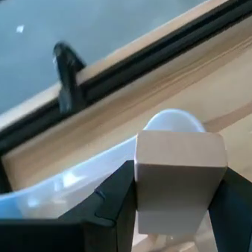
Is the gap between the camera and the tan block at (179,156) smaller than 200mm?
Yes
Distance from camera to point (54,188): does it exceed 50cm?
No
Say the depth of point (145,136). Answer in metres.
About 0.081m
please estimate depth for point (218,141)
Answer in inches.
About 3.1in
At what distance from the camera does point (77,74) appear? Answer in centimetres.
About 27.1cm
